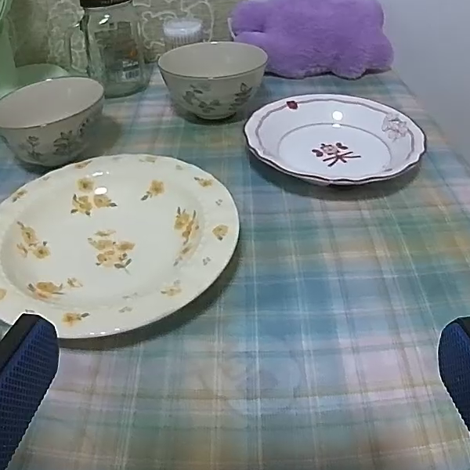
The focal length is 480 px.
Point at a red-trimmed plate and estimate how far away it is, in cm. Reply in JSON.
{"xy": [318, 138], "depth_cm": 50.3}
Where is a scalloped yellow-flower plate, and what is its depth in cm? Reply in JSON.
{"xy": [100, 247], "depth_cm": 36.7}
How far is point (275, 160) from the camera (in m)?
0.42
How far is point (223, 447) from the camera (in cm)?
23.6
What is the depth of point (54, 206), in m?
0.39
